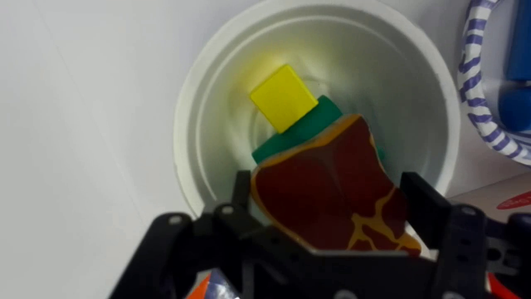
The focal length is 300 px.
Q: open gripper how much for the yellow block in millimeters? Reply in plain English.
A: From the image, the width of the yellow block is estimated at 31 millimeters.
Q: Let me know the depth of the yellow block. I need it in millimeters. Reply in plain English.
A: The distance from the camera to the yellow block is 189 millimeters.
